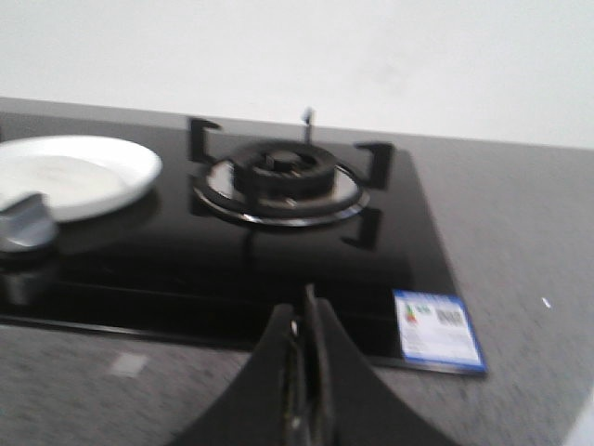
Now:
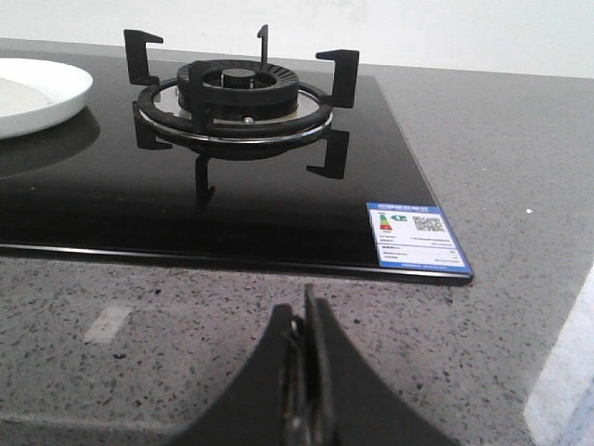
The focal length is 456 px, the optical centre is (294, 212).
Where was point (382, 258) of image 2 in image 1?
[406, 352]
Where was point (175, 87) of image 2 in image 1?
[229, 165]
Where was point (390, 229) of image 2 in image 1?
[414, 322]
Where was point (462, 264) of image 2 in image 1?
[478, 362]
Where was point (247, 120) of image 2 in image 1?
[289, 201]
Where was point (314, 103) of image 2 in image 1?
[351, 182]
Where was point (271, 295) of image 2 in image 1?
hidden
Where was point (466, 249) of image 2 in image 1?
[483, 341]
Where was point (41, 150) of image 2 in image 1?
[115, 228]
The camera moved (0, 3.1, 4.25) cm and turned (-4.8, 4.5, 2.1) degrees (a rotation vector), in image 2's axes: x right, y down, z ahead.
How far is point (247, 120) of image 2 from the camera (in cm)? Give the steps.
Same point in image 1: (289, 201)
Lens distortion: small
Without the rotation = (289, 201) rotated by (4.8, -4.5, -2.1) degrees = (252, 163)
Shift in y = 163 - 120 = 43 px
Pixels from centre = 163 - 212 = -49 px
Depth = (focal length * move down - pixels from centre * move ahead) / shift = (456 * 3.1 - (-49) * 4.25) / 43 = (1413.6 - (-208.25)) / 43 = 1621.85 / 43 = 37.7 cm
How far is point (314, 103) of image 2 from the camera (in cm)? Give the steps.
Same point in image 1: (351, 182)
Lens distortion: small
Without the rotation = (351, 182) rotated by (4.8, -4.5, -2.1) degrees = (313, 142)
Shift in y = 142 - 103 = 39 px
Pixels from centre = 142 - 212 = -70 px
Depth = (focal length * move down - pixels from centre * move ahead) / shift = (456 * 3.1 - (-70) * 4.25) / 39 = (1413.6 - (-297.5)) / 39 = 1711.1 / 39 = 43.9 cm
